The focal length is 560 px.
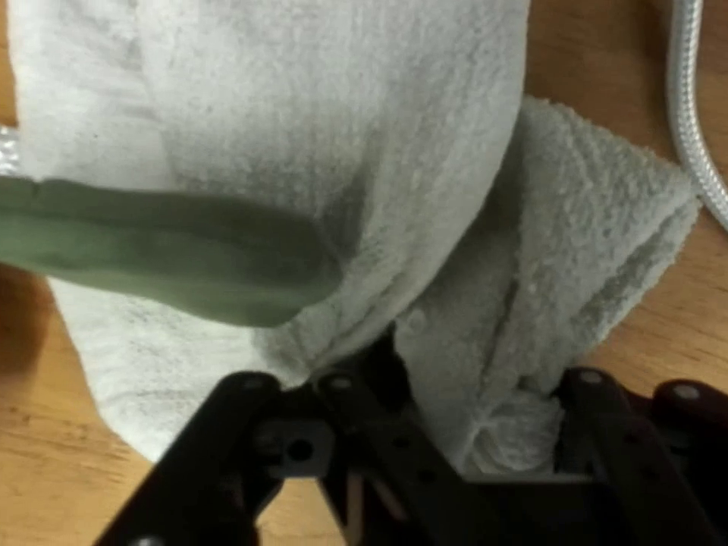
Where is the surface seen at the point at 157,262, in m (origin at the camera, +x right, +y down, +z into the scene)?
(-0.049, -0.002, 0.132)

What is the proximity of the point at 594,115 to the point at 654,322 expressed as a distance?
0.221ft

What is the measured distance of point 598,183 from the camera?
0.413 feet

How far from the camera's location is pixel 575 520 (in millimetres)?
87

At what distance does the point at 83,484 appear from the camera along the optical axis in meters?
0.196

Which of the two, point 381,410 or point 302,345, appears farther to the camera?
point 302,345

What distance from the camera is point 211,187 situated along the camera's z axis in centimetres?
13.8

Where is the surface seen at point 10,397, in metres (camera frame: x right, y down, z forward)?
(-0.119, 0.042, 0.185)

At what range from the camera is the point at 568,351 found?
0.128 meters

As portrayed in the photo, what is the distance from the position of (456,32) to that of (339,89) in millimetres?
28

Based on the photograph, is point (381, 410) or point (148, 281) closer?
point (381, 410)

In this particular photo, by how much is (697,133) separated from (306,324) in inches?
4.63

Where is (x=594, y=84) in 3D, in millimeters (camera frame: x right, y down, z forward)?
(63, -51, 153)

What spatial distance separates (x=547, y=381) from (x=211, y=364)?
0.291ft

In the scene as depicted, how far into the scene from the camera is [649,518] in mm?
76

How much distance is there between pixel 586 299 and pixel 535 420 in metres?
0.030

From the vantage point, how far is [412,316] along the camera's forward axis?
0.453 ft

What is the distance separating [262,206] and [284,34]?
0.040 metres

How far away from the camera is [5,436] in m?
0.190

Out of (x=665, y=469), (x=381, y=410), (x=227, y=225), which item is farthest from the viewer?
(x=227, y=225)

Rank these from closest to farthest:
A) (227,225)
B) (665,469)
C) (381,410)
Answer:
1. (665,469)
2. (381,410)
3. (227,225)

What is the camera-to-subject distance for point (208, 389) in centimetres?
15.8
